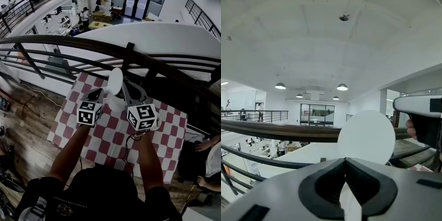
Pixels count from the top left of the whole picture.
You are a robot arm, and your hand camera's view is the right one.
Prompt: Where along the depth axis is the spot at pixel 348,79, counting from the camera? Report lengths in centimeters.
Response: 464.4 cm.

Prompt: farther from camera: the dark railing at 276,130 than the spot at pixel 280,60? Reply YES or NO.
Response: NO.

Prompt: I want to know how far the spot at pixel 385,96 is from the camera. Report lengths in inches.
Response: 114.1 in.

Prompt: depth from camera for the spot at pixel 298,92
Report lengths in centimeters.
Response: 592.4 cm.

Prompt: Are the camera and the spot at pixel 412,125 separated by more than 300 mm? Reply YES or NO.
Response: NO.

